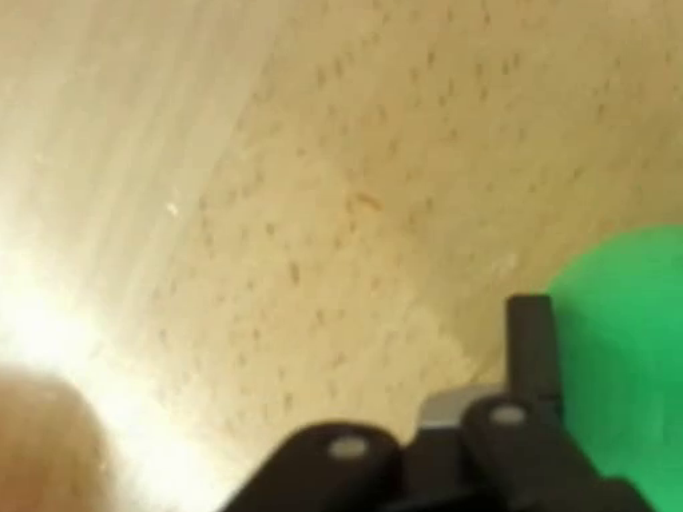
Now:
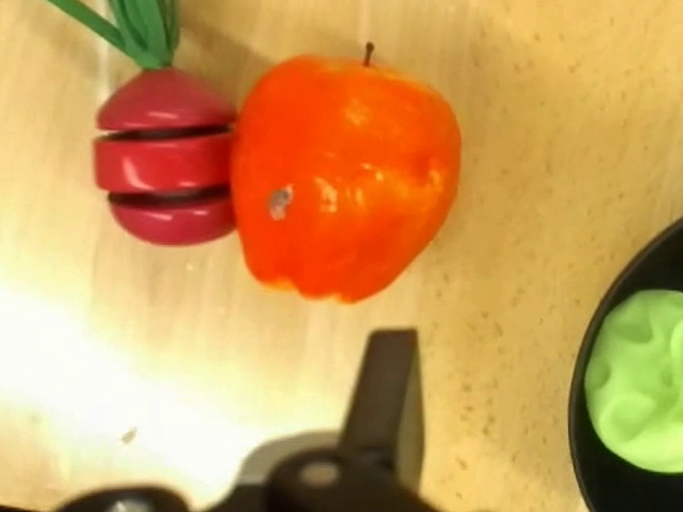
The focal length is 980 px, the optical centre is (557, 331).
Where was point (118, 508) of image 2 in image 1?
on the gripper
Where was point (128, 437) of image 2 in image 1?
out of view
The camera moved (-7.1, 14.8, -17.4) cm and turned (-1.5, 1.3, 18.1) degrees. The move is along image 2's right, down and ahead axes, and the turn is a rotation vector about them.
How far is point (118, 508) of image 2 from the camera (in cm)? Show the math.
Match in image 1: it moves with the camera, so can't triangulate
Estimated depth ≈ 10.2 cm
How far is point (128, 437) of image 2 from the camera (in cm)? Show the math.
Match in image 1: out of view, so can't triangulate
Estimated depth ≈ 41.3 cm
